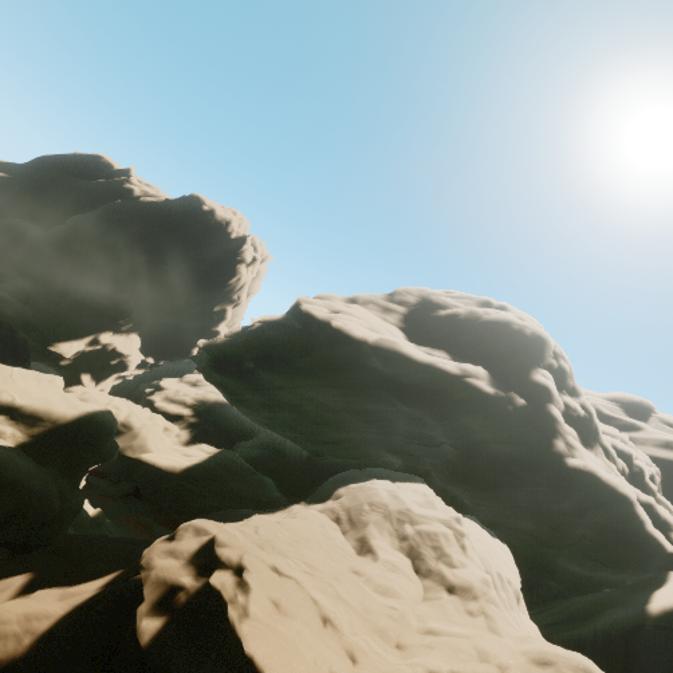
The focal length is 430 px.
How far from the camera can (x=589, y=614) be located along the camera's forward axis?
1035 inches

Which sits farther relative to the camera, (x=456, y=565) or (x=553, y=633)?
(x=553, y=633)

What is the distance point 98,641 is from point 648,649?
2633 cm

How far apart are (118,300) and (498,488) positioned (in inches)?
1615

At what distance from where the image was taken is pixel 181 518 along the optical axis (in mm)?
33440

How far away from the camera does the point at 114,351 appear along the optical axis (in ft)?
151

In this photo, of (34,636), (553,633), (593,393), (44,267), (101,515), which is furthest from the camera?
(593,393)

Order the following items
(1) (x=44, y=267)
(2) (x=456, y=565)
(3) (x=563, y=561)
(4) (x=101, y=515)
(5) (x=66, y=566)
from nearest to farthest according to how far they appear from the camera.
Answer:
(5) (x=66, y=566)
(2) (x=456, y=565)
(4) (x=101, y=515)
(3) (x=563, y=561)
(1) (x=44, y=267)

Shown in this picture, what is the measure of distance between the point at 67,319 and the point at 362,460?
32.8 meters

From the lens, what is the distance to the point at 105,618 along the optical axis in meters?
8.51

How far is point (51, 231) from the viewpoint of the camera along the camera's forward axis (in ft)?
156

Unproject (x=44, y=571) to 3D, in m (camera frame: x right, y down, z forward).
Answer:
(-6.76, 5.44, 10.03)

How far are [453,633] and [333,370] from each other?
564 inches

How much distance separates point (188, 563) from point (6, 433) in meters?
17.5

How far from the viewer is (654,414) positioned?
6572 cm

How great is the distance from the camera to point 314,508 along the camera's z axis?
1385 cm

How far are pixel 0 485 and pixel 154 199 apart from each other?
4226 cm

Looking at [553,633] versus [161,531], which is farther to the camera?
[161,531]

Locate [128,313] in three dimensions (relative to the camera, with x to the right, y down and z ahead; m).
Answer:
(-22.41, -2.55, 45.75)

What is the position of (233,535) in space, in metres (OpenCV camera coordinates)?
(-2.39, 4.62, 10.09)

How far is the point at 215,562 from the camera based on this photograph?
9449mm

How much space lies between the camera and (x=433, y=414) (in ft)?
80.0
